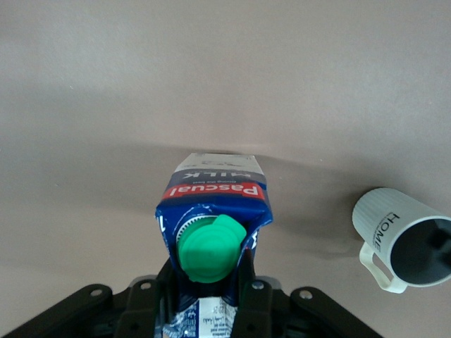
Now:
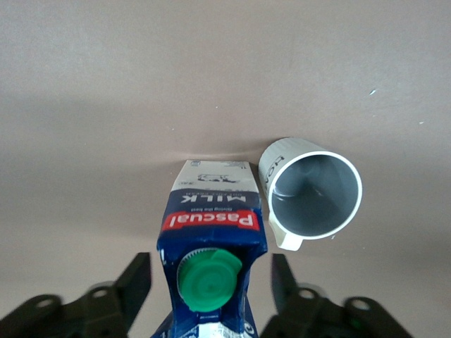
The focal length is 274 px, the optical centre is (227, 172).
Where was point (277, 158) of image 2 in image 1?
[388, 214]
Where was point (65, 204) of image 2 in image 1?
hidden
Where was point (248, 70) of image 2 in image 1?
[352, 129]
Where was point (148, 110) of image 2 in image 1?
[260, 160]
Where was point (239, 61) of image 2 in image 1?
[346, 122]
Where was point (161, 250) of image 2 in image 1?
moved
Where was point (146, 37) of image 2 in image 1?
[267, 99]
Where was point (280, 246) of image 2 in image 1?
[384, 288]
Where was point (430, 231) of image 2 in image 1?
out of view
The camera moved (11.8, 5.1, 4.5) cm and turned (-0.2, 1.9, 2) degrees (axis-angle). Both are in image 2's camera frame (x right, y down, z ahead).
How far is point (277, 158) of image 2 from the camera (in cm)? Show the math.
In image 1: (388, 214)
Lens distortion: small
With the camera's turn undone = (388, 214) rotated by (0.2, -1.9, -2) degrees = (377, 207)
Disparity in x = 377 - 277 = 100 px
Pixels from centre = 377 - 227 = 150 px
Depth = (focal length · move right - pixels from centre · move ahead) / disparity = (274 · 11.8 - 150 · 4.5) / 100 = (3233.2 - 675) / 100 = 2558.2 / 100 = 25.6 cm
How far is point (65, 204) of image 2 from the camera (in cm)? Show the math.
In image 1: hidden, so can't triangulate
Depth ≈ 33.4 cm
